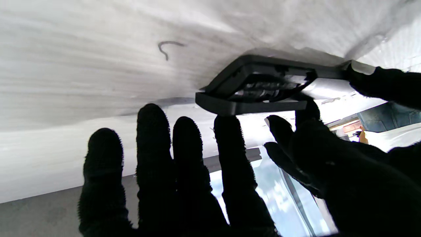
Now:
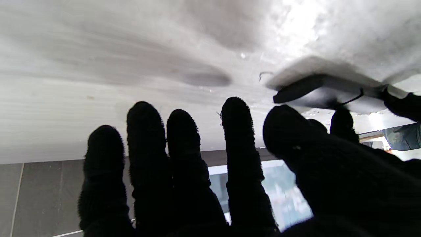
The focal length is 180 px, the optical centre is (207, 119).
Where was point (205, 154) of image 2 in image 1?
hidden
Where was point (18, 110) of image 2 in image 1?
out of view
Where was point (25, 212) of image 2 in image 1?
out of view
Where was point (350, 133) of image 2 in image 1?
[317, 126]
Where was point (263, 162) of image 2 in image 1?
hidden
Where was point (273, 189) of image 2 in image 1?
hidden
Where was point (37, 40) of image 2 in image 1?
out of view
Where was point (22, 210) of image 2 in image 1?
out of view
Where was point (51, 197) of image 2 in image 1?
out of view
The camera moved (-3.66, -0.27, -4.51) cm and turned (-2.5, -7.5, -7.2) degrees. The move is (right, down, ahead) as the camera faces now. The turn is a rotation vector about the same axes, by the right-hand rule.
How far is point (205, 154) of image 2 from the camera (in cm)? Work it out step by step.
Match in image 1: hidden, so can't triangulate
Depth by eye ≈ 54.8 cm
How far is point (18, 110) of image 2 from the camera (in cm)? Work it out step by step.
Match in image 1: out of view, so can't triangulate
Depth by eye ≈ 11.3 cm
